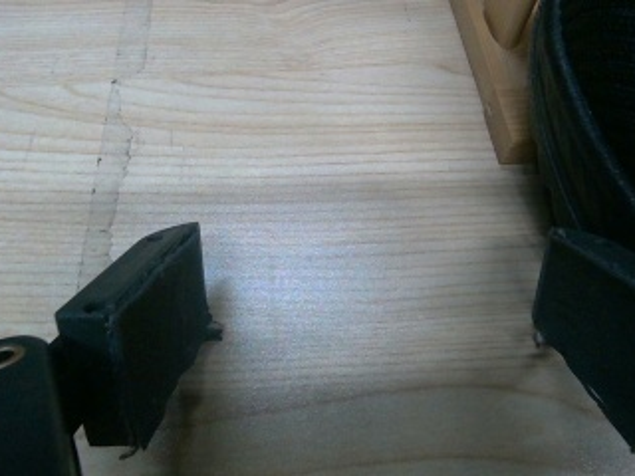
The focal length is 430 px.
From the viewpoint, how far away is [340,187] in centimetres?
11.7

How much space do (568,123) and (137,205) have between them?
4.05 inches

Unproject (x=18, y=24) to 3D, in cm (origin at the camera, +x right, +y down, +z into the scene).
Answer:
(-10.2, -7.3, 15.0)

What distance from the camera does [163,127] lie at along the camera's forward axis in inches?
5.02

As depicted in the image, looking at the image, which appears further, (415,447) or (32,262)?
(32,262)

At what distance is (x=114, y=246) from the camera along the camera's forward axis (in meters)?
0.11

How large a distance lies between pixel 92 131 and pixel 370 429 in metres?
0.11

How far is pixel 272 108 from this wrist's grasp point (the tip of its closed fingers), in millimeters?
56

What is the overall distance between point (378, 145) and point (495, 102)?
0.04 m

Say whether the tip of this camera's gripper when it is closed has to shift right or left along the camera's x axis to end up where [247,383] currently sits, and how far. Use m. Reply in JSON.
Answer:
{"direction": "left", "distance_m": 0.029}

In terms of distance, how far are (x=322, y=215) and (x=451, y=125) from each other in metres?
0.05

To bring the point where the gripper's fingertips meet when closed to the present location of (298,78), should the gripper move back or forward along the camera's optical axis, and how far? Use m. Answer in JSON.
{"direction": "forward", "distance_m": 0.022}

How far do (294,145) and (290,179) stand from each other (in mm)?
12

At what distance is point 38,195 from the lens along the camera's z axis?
11.8 centimetres

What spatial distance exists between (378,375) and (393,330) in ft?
0.04

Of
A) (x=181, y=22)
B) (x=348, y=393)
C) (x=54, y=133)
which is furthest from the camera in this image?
(x=181, y=22)

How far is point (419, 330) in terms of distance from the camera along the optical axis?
99 mm

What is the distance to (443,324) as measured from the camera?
99 mm

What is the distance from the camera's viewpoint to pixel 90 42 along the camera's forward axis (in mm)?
145

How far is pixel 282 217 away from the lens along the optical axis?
113mm

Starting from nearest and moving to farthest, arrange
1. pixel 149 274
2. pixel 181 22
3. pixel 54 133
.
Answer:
pixel 149 274 < pixel 54 133 < pixel 181 22

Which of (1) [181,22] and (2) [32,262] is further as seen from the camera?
(1) [181,22]

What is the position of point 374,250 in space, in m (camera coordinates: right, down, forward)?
(0.014, 0.003, 0.108)

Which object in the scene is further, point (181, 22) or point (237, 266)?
point (181, 22)

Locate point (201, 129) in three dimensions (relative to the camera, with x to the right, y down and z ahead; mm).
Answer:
(-34, -32, 127)

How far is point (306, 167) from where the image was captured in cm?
12.0

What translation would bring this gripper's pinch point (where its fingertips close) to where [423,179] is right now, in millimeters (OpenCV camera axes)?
(16, -24, 4)
